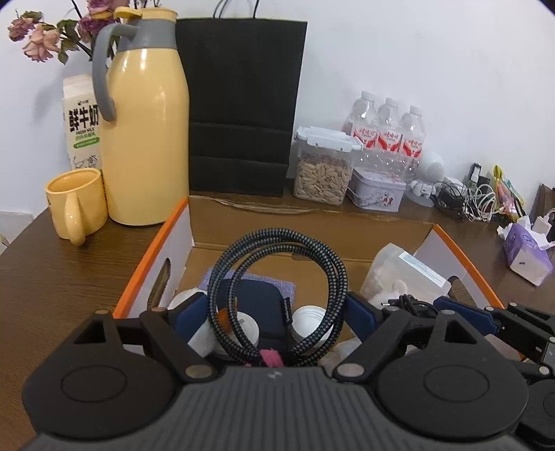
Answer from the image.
Q1. The paper bag at pixel [242, 104] or the jug at pixel [146, 138], farther from camera?
1. the jug 2. the paper bag
A1. 2

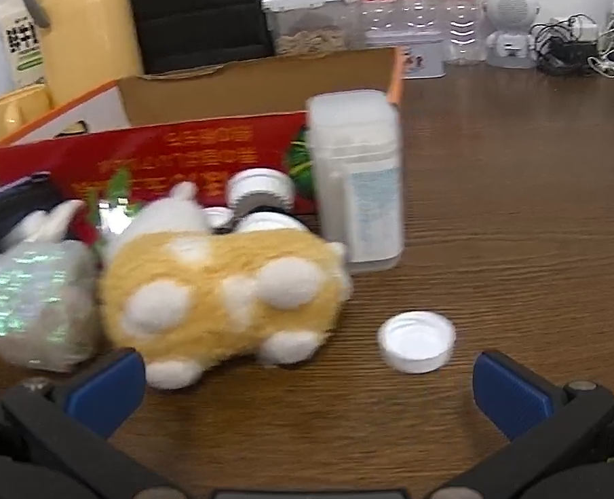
Q2. The red cardboard box at pixel [175, 151] or the translucent canister at pixel [361, 178], farther from camera?
1. the translucent canister 2. the red cardboard box
A2. 2

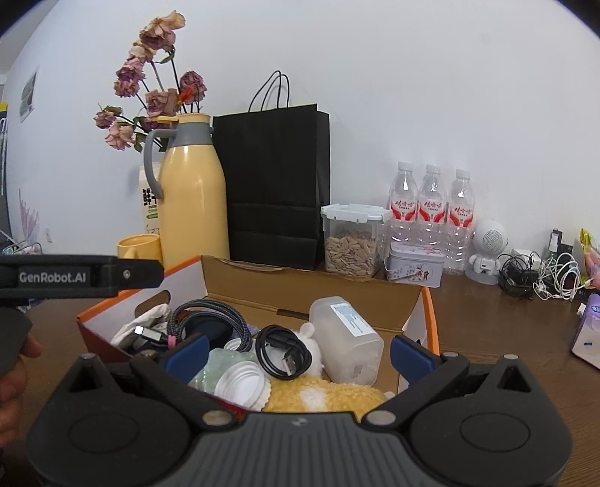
Q3. The yellow cloth at pixel [322, 393] or the surface at [303, 283], farther from camera?
1. the surface at [303, 283] 2. the yellow cloth at pixel [322, 393]
A3. 1

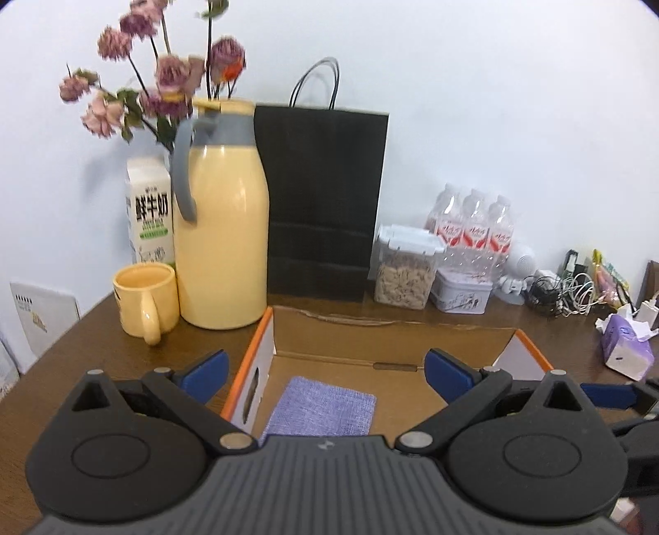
Q4. The folded purple cloth at pixel [323, 407] or the yellow jug at pixel [219, 243], farther from camera?
1. the folded purple cloth 2. the yellow jug
A4. 2

